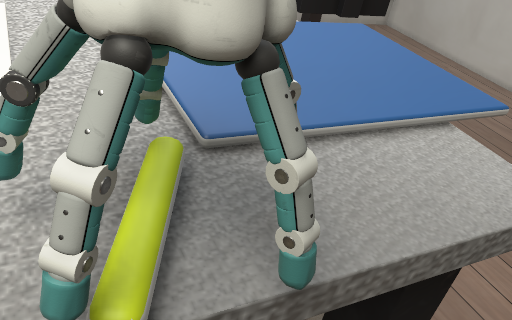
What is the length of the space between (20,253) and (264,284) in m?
0.138

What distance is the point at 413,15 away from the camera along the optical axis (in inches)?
141.28

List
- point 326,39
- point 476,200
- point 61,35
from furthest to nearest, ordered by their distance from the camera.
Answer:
point 326,39, point 476,200, point 61,35

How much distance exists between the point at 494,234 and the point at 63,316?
1.023 feet

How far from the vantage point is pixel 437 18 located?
3.392 m

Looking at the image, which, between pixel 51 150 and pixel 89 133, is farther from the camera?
pixel 51 150

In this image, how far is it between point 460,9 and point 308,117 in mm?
3294

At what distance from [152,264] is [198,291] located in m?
0.033

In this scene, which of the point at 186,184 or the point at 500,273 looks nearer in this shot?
the point at 186,184

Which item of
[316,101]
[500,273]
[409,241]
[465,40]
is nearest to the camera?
[409,241]

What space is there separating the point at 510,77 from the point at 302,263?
3.247m

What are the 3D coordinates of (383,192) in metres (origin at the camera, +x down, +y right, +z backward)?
(0.026, 0.104, -0.365)

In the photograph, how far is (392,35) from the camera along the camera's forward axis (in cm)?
361.0

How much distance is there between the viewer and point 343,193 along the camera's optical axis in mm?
354

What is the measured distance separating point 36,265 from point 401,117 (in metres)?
0.361

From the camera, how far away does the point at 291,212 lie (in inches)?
7.96

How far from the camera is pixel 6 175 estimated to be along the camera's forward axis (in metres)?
0.248

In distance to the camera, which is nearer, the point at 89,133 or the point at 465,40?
the point at 89,133

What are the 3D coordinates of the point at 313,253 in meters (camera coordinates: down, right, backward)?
(0.044, 0.027, -0.213)

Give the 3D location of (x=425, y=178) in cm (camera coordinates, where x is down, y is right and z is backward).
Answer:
(1.6, 14.9, -39.5)

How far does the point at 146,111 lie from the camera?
32.1 cm

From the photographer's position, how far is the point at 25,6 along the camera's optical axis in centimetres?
57.7

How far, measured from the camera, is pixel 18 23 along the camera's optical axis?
0.526 meters
